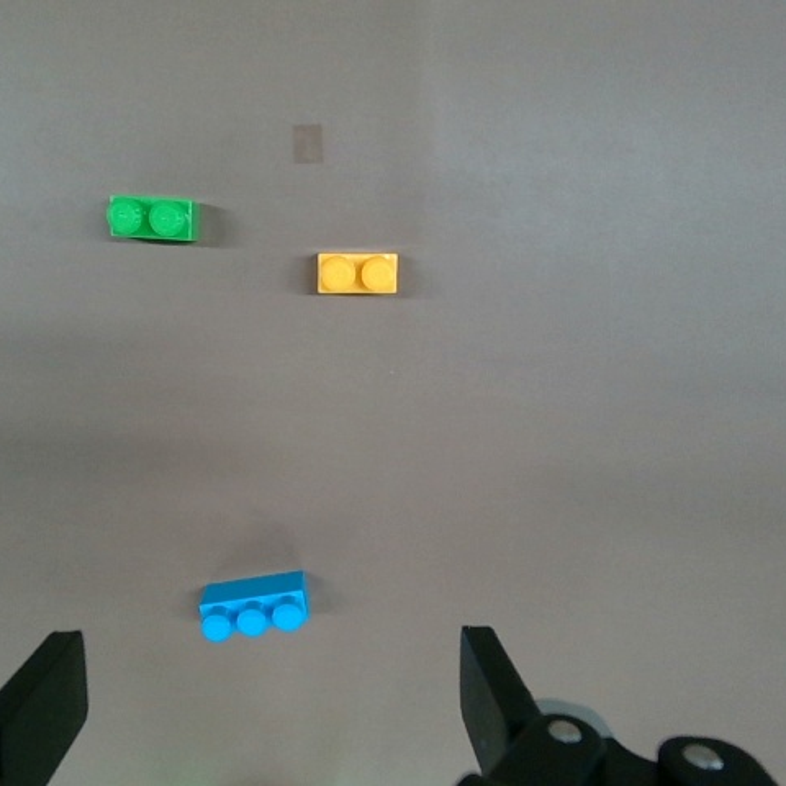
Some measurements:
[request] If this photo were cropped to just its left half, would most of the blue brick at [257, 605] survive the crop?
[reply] yes
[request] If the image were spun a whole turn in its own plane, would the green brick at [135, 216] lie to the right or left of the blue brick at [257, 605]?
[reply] left
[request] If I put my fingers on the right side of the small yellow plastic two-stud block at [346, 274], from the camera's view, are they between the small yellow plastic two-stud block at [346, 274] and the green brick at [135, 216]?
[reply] no
